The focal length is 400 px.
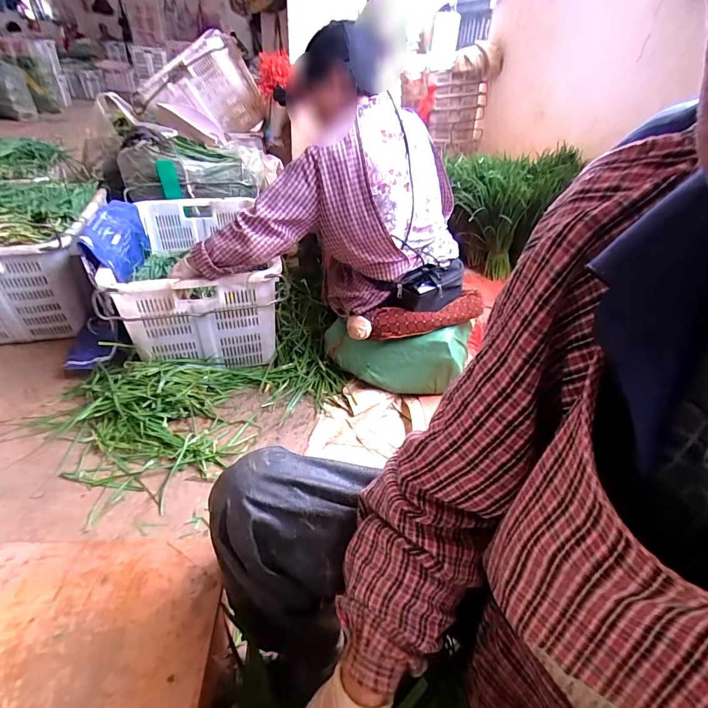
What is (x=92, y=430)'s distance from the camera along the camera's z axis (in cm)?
96.9

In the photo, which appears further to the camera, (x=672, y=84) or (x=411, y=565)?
(x=672, y=84)

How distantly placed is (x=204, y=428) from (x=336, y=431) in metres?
0.34

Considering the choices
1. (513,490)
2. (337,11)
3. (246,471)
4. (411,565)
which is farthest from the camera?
(337,11)

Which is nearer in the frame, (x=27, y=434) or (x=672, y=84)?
(x=27, y=434)

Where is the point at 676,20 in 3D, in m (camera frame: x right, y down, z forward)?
(1.068, -1.103, 1.316)

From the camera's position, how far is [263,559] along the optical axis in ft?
1.33

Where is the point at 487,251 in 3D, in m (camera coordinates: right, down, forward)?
(0.582, -0.448, 1.731)

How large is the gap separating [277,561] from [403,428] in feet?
2.30

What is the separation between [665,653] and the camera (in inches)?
8.33

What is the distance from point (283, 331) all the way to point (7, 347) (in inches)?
31.37

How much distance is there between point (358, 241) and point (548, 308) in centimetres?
78.5

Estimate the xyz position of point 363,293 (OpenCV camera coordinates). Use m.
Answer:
(0.025, -0.165, 1.077)

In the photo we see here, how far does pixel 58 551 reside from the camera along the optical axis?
537mm

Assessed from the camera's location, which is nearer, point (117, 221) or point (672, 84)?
point (117, 221)

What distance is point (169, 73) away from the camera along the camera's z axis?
58.48 inches

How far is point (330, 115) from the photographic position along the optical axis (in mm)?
996

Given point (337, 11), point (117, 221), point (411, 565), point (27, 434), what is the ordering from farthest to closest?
1. point (337, 11)
2. point (117, 221)
3. point (27, 434)
4. point (411, 565)

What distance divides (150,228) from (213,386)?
0.65 meters

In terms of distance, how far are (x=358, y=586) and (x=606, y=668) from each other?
0.633ft

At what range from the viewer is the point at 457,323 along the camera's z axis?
44.26 inches

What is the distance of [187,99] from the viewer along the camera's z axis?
1519 mm

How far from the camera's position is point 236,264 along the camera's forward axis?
950 mm
